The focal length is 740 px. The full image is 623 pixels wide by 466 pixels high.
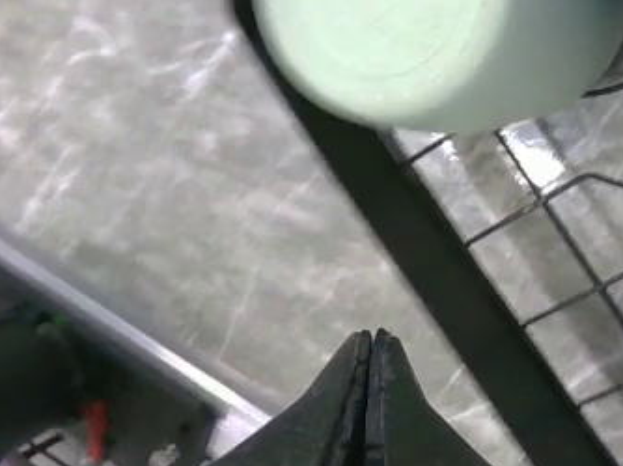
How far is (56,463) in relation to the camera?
43.8cm

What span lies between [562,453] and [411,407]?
0.16m

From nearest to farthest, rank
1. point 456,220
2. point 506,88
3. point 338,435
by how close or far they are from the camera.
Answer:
point 338,435
point 506,88
point 456,220

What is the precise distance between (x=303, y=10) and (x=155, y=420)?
0.28 m

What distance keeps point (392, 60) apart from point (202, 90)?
197 mm

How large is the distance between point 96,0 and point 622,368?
0.892ft

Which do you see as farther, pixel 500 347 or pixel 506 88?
pixel 500 347

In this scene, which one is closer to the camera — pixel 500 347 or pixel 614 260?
pixel 500 347

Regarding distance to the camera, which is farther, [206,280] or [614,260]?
[206,280]

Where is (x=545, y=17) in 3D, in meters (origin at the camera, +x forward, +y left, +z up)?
(0.144, -0.047, 0.043)

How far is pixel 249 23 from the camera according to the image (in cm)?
22.0

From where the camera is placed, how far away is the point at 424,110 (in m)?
0.14

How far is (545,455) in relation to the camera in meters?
0.23

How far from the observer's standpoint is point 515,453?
0.30 meters

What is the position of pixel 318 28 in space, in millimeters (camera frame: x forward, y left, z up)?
(145, -2, 40)

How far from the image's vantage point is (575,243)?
262 mm

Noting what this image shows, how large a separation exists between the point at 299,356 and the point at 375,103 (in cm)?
21.1

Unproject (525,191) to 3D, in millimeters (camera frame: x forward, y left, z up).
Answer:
(267, -80, 16)

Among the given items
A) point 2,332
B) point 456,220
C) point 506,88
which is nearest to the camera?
point 506,88

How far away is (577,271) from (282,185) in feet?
0.42

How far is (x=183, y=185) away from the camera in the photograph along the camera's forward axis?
1.126 feet

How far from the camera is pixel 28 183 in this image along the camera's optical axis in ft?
1.28

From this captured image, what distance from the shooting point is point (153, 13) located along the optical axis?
326 millimetres
